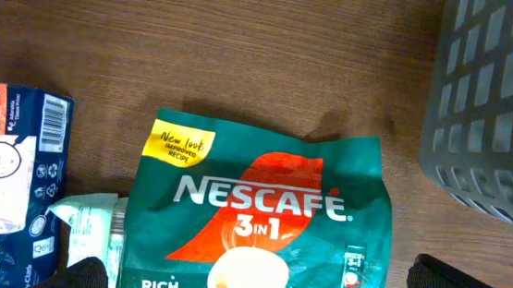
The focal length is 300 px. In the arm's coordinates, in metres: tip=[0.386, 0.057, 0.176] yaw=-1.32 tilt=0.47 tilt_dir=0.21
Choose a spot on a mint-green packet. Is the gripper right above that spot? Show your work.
Mint-green packet: pixel (258, 222)
Going straight down, the gripper lands at: (259, 215)
Gap right in the picture ≈ 0.000 m
Gap up in the picture ≈ -0.004 m
Picture right, in the arm's axes = (cos(yaw), sin(yaw)) = (cos(-1.32), sin(-1.32)) = (0.248, -0.969)
Picture up, in the arm's axes = (-sin(yaw), cos(yaw)) = (0.969, 0.248)
Move = gap right * picture right + gap up * picture up = 0.000 * (0.248, -0.969) + (-0.004) * (0.969, 0.248) = (-0.004, -0.001) m
Goal = tip + move = (0.386, 0.057) + (-0.004, -0.001) = (0.382, 0.056) m
Distance to move = sqrt((-0.004)^2 + (-0.001)^2) = 0.004 m
Lined up (within 0.02 m)? 0.004 < 0.02, so yes
